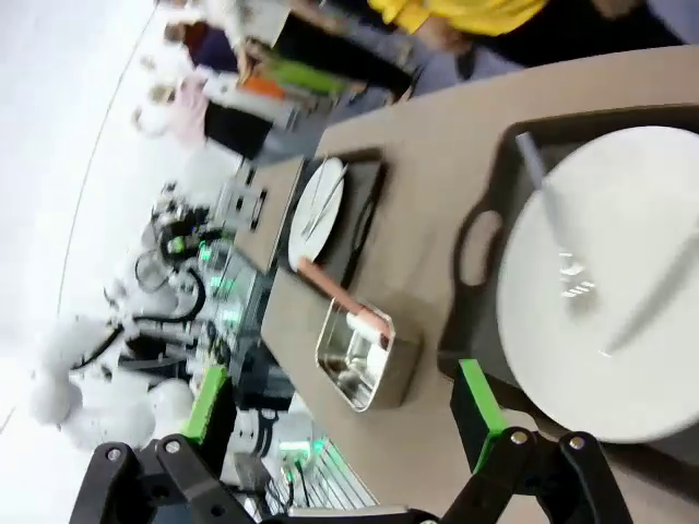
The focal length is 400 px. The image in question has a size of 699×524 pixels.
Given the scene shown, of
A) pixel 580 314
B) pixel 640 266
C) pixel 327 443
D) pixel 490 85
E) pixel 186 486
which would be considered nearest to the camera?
pixel 186 486

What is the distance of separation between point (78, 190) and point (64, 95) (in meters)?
1.13

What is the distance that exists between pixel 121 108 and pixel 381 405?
458.0 centimetres

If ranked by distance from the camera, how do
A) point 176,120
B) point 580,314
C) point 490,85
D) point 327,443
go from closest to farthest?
point 580,314, point 490,85, point 327,443, point 176,120

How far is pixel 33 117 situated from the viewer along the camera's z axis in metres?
3.19

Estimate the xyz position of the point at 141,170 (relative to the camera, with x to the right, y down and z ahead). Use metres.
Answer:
(-2.353, -1.089, 3.934)

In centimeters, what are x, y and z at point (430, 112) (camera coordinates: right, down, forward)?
(12.9, -25.1, 60.2)

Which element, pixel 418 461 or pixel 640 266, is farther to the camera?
pixel 418 461

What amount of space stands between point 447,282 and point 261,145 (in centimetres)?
286.4

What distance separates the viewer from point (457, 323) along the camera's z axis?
435 millimetres

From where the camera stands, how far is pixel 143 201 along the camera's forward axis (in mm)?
4014

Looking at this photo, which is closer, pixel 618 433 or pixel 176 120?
pixel 618 433

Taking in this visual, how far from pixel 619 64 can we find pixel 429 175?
1.038ft

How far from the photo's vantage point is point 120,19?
3.40 meters

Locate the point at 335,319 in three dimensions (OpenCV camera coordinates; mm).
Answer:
(-24, 79, 608)

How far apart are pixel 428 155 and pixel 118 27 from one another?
4.78 m

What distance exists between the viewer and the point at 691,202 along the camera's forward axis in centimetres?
21.9

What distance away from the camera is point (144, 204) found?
4.03 m

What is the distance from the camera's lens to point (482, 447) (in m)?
0.10

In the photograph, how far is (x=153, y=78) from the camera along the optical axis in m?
3.76

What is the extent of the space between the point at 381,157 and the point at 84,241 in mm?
4332

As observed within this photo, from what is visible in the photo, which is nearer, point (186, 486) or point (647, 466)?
point (186, 486)

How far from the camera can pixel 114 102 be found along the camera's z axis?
3.63m
